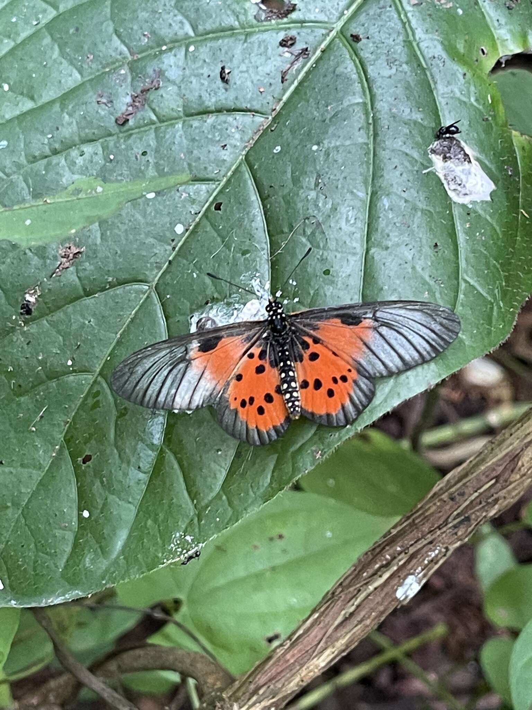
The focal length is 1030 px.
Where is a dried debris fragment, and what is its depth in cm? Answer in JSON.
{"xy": [459, 168], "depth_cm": 15.7}
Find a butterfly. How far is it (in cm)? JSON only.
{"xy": [286, 365], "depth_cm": 16.9}
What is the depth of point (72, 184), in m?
0.158
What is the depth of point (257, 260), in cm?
16.0
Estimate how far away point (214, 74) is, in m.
0.157
